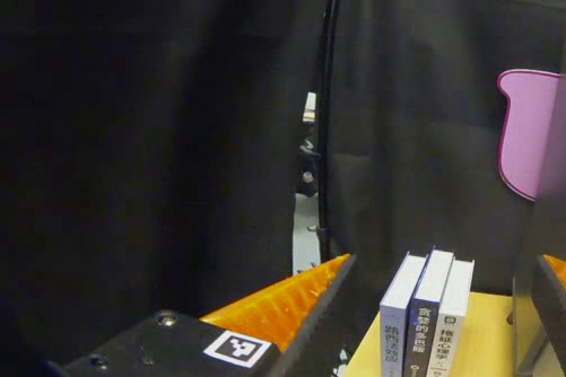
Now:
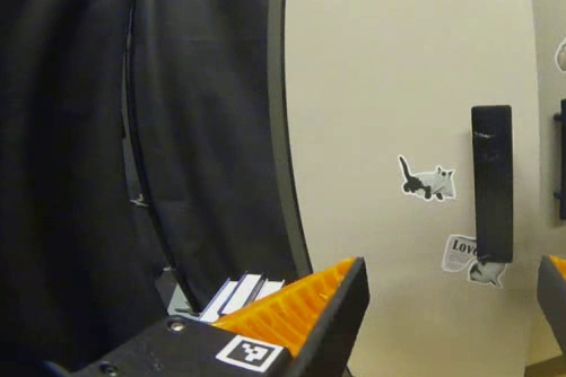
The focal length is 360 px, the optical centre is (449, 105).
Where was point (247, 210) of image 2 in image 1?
[434, 174]
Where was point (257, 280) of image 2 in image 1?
[449, 258]
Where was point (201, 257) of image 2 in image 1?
[362, 221]
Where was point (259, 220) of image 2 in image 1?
[443, 189]
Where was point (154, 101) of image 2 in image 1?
[356, 41]
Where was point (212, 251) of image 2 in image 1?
[376, 215]
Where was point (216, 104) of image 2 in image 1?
[432, 57]
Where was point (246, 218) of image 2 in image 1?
[430, 182]
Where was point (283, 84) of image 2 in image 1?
out of view
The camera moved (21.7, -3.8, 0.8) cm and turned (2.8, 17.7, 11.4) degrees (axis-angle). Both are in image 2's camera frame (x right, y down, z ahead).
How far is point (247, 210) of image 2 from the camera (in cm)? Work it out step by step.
Match in image 1: (434, 174)
Lens distortion: too large to triangulate
Depth ≈ 63.8 cm
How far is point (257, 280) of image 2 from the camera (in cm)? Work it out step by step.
Match in image 1: (449, 258)
Lens distortion: too large to triangulate
Depth ≈ 48.3 cm
